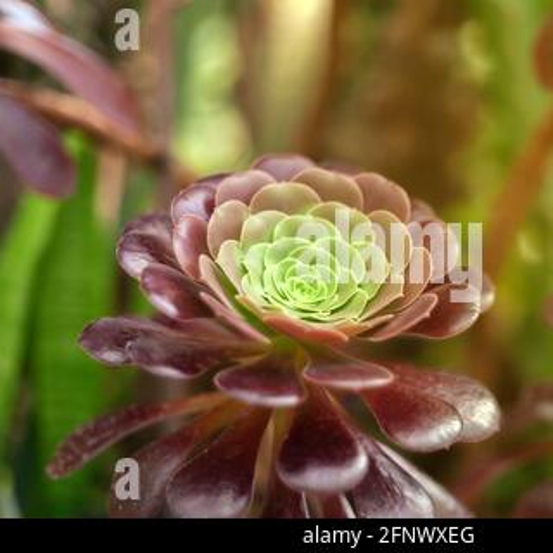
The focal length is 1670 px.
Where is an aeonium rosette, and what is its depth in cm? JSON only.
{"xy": [291, 346], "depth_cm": 63.7}
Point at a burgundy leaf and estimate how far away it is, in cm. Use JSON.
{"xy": [161, 348], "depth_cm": 62.0}
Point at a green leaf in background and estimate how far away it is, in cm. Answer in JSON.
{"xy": [57, 344], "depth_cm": 82.1}
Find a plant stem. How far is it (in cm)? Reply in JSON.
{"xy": [541, 152], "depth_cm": 83.1}
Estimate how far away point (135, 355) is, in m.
0.61
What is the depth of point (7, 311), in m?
0.81
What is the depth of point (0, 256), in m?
0.83
